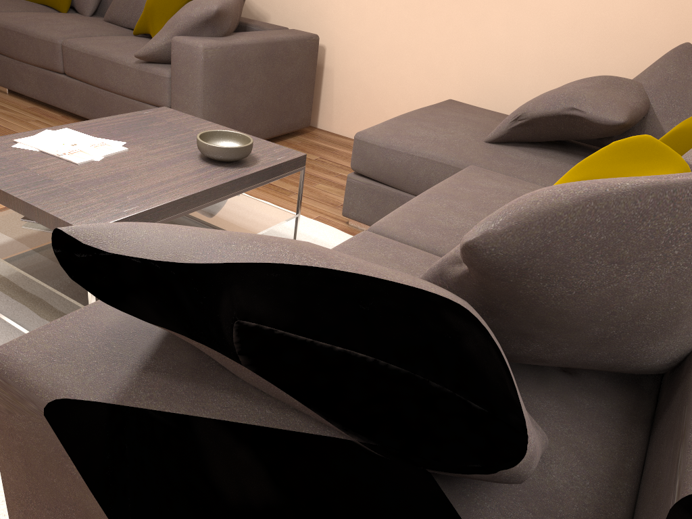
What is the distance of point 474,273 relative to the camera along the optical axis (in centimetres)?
100

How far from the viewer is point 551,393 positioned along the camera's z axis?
52.3 inches

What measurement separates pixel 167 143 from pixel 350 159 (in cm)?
206

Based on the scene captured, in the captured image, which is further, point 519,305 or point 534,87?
point 534,87

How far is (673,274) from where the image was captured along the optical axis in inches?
39.1

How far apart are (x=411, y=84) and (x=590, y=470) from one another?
367cm

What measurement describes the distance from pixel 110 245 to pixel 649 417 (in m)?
1.20

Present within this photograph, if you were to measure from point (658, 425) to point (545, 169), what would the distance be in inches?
67.8

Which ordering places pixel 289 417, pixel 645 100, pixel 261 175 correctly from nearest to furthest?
pixel 289 417 → pixel 261 175 → pixel 645 100

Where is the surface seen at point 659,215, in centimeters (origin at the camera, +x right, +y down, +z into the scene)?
(49, -7, 93)

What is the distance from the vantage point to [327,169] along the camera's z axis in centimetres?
410

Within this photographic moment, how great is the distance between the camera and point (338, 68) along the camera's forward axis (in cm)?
467

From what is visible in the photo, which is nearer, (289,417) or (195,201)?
(289,417)

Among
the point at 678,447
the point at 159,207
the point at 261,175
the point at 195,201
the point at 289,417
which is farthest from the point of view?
the point at 261,175

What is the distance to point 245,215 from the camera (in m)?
2.64

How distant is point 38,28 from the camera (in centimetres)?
424

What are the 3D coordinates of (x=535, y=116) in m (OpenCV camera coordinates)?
(0.90, -0.68, 2.83)

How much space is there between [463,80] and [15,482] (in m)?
3.83

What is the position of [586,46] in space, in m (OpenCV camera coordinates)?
(1.49, -1.32, 3.72)

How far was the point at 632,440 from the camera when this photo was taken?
126 centimetres

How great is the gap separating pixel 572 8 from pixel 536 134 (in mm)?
1237

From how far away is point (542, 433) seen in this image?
3.62 feet

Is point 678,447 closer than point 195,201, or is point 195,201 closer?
point 678,447
